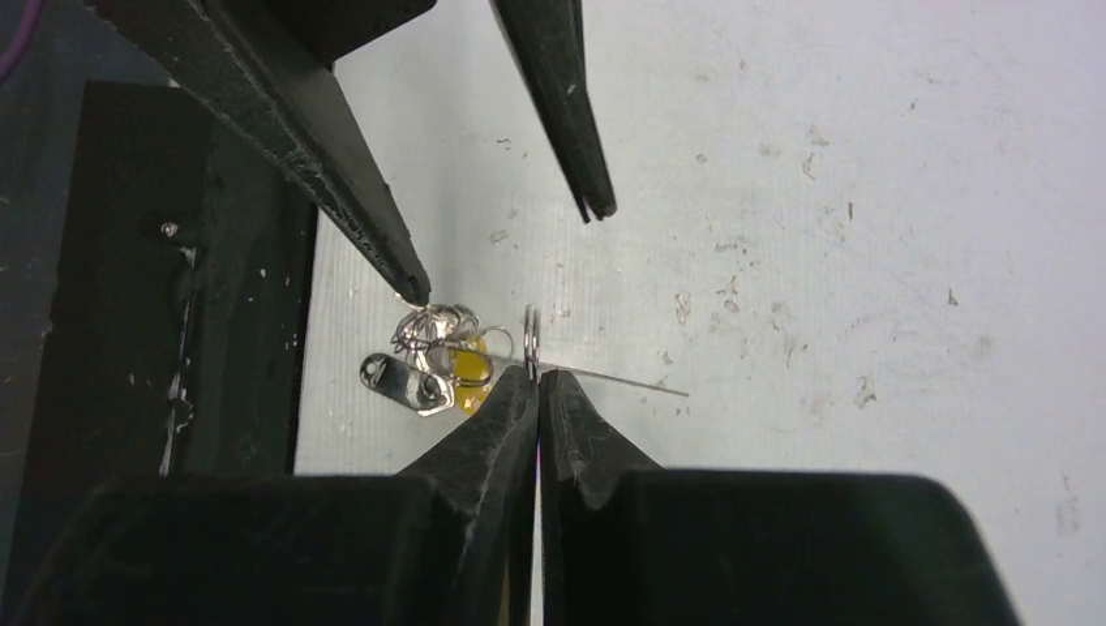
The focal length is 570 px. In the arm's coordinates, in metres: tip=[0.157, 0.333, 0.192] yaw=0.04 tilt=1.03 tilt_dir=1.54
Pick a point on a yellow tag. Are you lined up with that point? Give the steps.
Yellow tag: pixel (470, 365)
Going straight down, the gripper lands at: (503, 391)
Offset right in the image ≈ -0.020 m
Offset up in the image ≈ 0.015 m
Image right, in the arm's axes = (cos(yaw), sin(yaw)) = (cos(0.04), sin(0.04)) = (0.999, 0.040)
Image up, in the arm's axes = (-sin(yaw), cos(yaw)) = (-0.040, 0.999)
Move = offset right × image right + offset up × image up = -0.020 × (0.999, 0.040) + 0.015 × (-0.040, 0.999) = (-0.021, 0.014) m
Target = tip + move = (0.157, 0.333) + (-0.021, 0.014) = (0.136, 0.347) m
Length of the move = √((-0.021)² + 0.014²) = 0.025 m
Lined up (within 0.02 m)? 0.025 ≥ 0.02, so no
